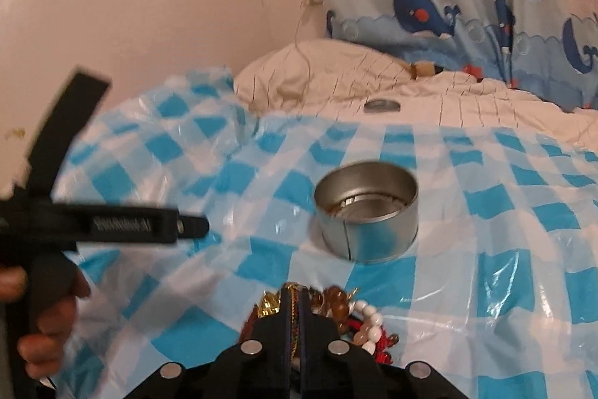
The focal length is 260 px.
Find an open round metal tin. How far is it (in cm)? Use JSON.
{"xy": [367, 242], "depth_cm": 20.5}
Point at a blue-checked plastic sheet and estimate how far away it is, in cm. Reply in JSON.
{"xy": [504, 246], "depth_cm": 16.2}
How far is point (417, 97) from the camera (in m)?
0.606
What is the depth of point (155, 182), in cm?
34.8
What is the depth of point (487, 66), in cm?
58.7
